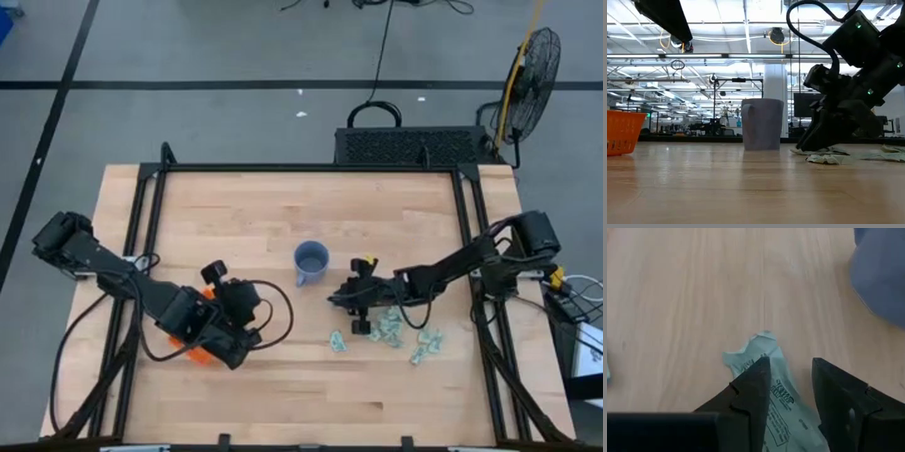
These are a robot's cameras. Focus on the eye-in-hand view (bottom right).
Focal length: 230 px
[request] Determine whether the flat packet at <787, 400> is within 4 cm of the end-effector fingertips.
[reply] Yep
